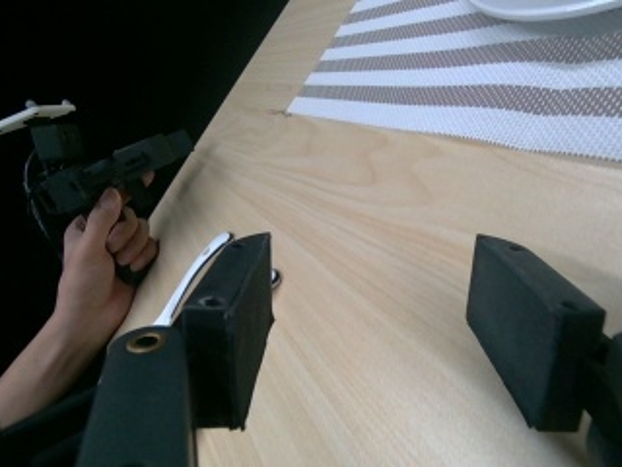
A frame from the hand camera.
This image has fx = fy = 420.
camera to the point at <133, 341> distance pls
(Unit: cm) 7.0 cm.
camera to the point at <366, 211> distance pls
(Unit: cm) 20.2 cm.
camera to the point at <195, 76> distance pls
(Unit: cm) 102.8 cm.
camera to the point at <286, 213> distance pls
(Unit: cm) 26.0 cm.
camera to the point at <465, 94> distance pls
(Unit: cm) 18.4 cm.
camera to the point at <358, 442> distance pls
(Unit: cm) 14.5 cm.
